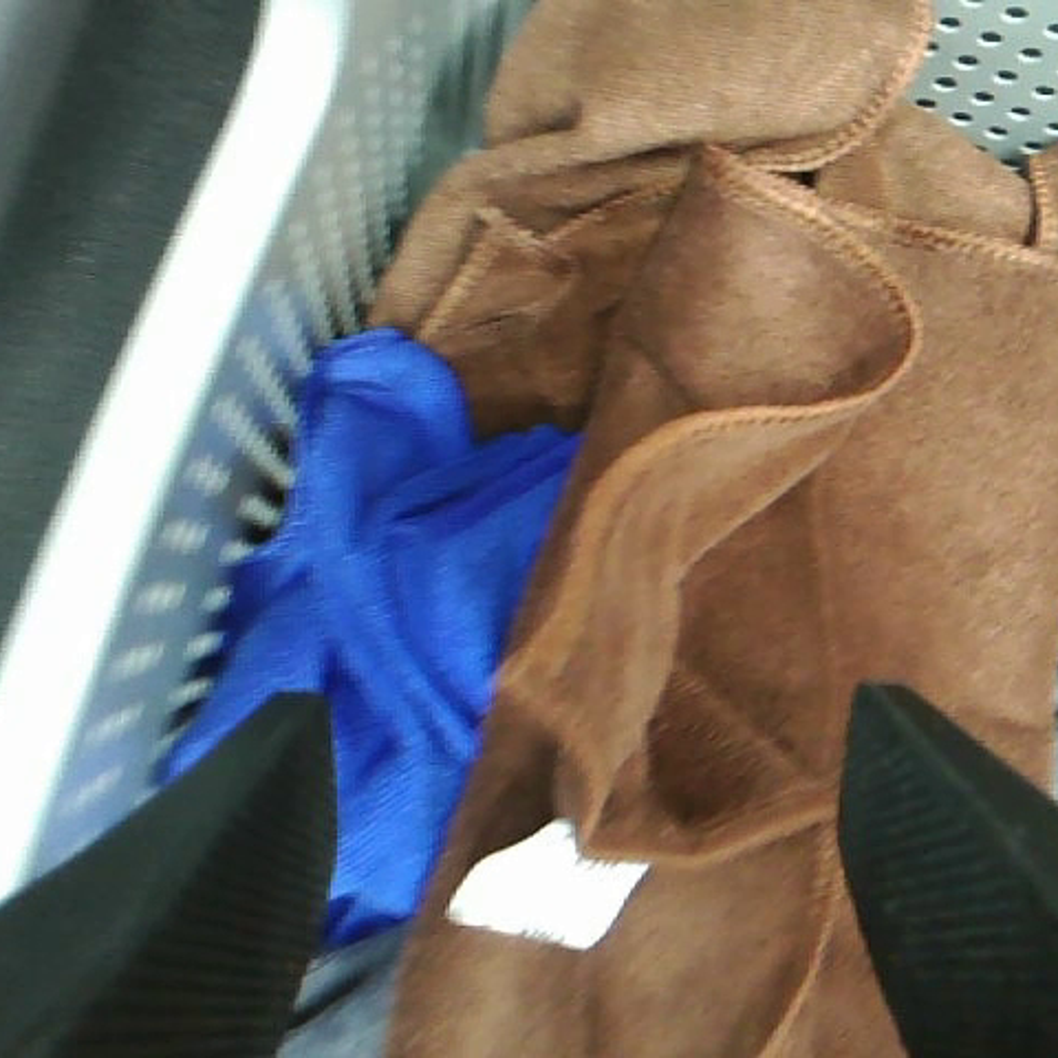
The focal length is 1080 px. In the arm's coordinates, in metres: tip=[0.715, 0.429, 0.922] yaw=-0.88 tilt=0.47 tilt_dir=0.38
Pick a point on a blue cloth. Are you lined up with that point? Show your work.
Blue cloth: pixel (391, 596)
Going straight down, the gripper lands at: (545, 728)
Gap right in the image ≈ -0.021 m
Gap up in the image ≈ 0.016 m
Image right, in the arm's axes = (cos(yaw), sin(yaw)) = (cos(-0.88), sin(-0.88)) = (0.637, -0.771)
Image up, in the arm's axes = (-sin(yaw), cos(yaw)) = (0.771, 0.637)
Move = gap right * image right + gap up * image up = -0.021 * (0.637, -0.771) + 0.016 * (0.771, 0.637) = (-0.001, 0.026) m
Goal = tip + move = (0.715, 0.429) + (-0.001, 0.026) = (0.714, 0.455) m
Distance to move = sqrt((-0.001)^2 + 0.026^2) = 0.026 m
Lined up (within 0.02 m)? 0.026 >= 0.02, so no
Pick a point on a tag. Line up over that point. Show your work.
Tag: pixel (545, 895)
Going straight down, the gripper lands at: (545, 728)
Gap right in the image ≈ 0.007 m
Gap up in the image ≈ -0.036 m
Image right, in the arm's axes = (cos(yaw), sin(yaw)) = (cos(-0.88), sin(-0.88)) = (0.637, -0.771)
Image up, in the arm's axes = (-sin(yaw), cos(yaw)) = (0.771, 0.637)
Move = gap right * image right + gap up * image up = 0.007 * (0.637, -0.771) + (-0.036) * (0.771, 0.637) = (-0.023, -0.028) m
Goal = tip + move = (0.715, 0.429) + (-0.023, -0.028) = (0.692, 0.401) m
Distance to move = sqrt((-0.023)^2 + (-0.028)^2) = 0.036 m
Already lined up (within 0.02 m)? 0.036 >= 0.02, so no
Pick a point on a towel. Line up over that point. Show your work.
Towel: pixel (810, 505)
Going straight down, the gripper lands at: (545, 728)
Gap right in the image ≈ 0.074 m
Gap up in the image ≈ 0.038 m
Image right, in the arm's axes = (cos(yaw), sin(yaw)) = (cos(-0.88), sin(-0.88)) = (0.637, -0.771)
Image up, in the arm's axes = (-sin(yaw), cos(yaw)) = (0.771, 0.637)
Move = gap right * image right + gap up * image up = 0.074 * (0.637, -0.771) + 0.038 * (0.771, 0.637) = (0.076, -0.033) m
Goal = tip + move = (0.715, 0.429) + (0.076, -0.033) = (0.791, 0.396) m
Distance to move = sqrt(0.076^2 + (-0.033)^2) = 0.083 m
Already lined up (within 0.02 m)? 0.083 >= 0.02, so no
